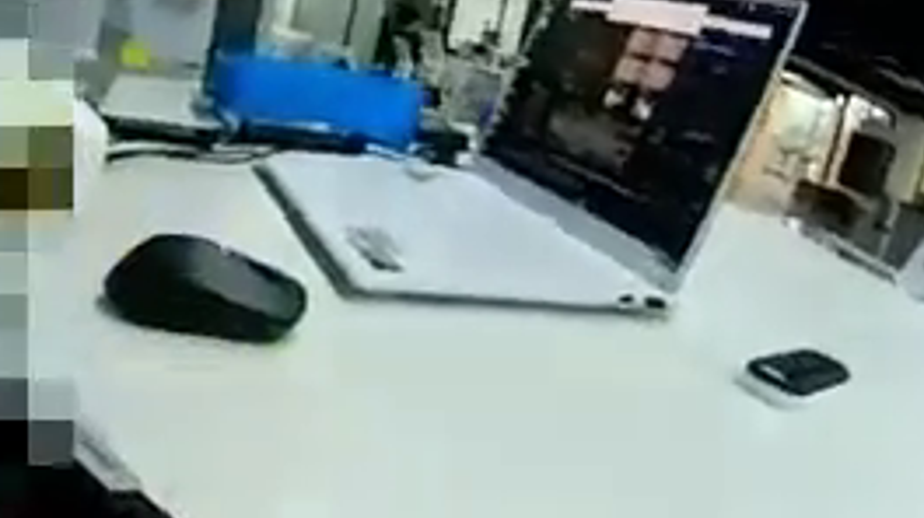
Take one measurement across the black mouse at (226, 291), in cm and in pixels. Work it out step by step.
Physical size ~ 9.6 cm
Edge pixels: (111, 272), (305, 305)
Size in the image = sqrt((305 - 111)**2 + (305 - 272)**2) = 197 px
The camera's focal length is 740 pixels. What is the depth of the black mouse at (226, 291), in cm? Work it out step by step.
Depth = focal length * physical size / size in the image = 740 * 9.6 / 197 = 36.1 cm
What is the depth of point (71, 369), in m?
0.280
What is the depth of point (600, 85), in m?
0.639
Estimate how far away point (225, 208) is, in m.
0.535
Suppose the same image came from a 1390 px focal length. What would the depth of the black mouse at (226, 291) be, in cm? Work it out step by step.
Depth = focal length * physical size / size in the image = 1390 * 9.6 / 197 = 67.7 cm
